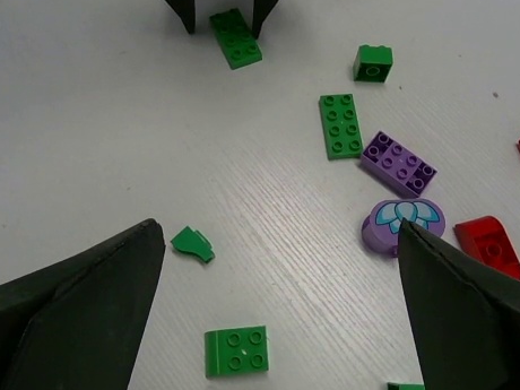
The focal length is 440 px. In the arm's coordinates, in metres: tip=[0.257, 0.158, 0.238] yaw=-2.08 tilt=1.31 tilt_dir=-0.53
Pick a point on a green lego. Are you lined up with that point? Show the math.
Green lego: at (236, 351)
Going straight down, the gripper lands at: (263, 317)
Offset right in the picture: about -0.018 m
Offset up in the picture: about -0.026 m
Picture right, in the arm's axes = (cos(yaw), sin(yaw)) = (cos(-2.08), sin(-2.08)) = (-0.487, -0.873)
Picture up, in the arm's axes = (-sin(yaw), cos(yaw)) = (0.873, -0.487)
Move = offset right * picture right + offset up * picture up = -0.018 * (-0.487, -0.873) + (-0.026) * (0.873, -0.487) = (-0.014, 0.028) m
New position = tip + move = (0.257, 0.158) + (-0.014, 0.028) = (0.243, 0.186) m
Length of the move = sqrt((-0.014)^2 + 0.028^2) = 0.031 m
Lined up (within 0.02 m)? 0.031 >= 0.02, so no
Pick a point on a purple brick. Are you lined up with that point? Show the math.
Purple brick: at (387, 161)
Going straight down, the gripper lands at: (263, 317)
Offset right in the picture: about 0.102 m
Offset up in the picture: about 0.133 m
Picture right, in the arm's axes = (cos(yaw), sin(yaw)) = (cos(-2.08), sin(-2.08)) = (-0.487, -0.873)
Picture up, in the arm's axes = (-sin(yaw), cos(yaw)) = (0.873, -0.487)
Move = offset right * picture right + offset up * picture up = 0.102 * (-0.487, -0.873) + 0.133 * (0.873, -0.487) = (0.066, -0.154) m
New position = tip + move = (0.257, 0.158) + (0.066, -0.154) = (0.323, 0.004) m
Length of the move = sqrt(0.066^2 + (-0.154)^2) = 0.168 m
Lined up (within 0.02 m)? 0.168 >= 0.02, so no
